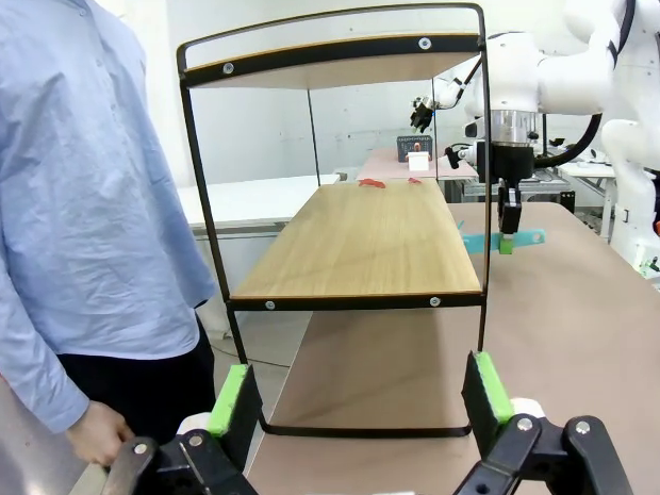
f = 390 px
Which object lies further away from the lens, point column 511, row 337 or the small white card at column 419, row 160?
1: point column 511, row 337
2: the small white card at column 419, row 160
2: the small white card at column 419, row 160

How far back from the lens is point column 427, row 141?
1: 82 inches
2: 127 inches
1: 82 inches

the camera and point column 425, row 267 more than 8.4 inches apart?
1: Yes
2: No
1: Yes

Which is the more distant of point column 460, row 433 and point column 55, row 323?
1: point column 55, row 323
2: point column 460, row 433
1: point column 55, row 323

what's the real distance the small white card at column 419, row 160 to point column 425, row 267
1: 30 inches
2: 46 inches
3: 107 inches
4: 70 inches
4: 70 inches

